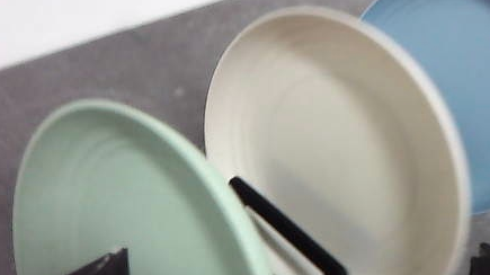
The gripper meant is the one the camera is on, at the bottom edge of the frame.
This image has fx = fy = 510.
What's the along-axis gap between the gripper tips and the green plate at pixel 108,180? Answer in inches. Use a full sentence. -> Measured along the approach axis, the fingertips are short of the green plate at pixel 108,180 by 5 in.
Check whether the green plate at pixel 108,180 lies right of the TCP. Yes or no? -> No
